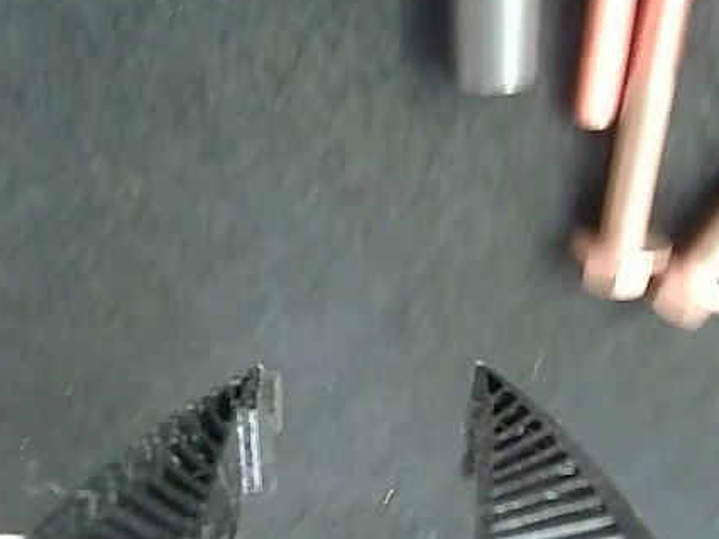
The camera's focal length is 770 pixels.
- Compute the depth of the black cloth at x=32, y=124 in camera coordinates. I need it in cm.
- 17.2 centimetres
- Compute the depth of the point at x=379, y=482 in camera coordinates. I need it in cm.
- 22.6 centimetres
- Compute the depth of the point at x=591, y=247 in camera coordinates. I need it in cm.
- 18.5 centimetres
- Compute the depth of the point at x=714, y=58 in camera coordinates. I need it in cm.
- 16.7 centimetres
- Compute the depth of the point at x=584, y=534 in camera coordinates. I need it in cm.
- 9.1 centimetres
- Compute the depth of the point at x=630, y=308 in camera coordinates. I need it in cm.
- 19.6 centimetres
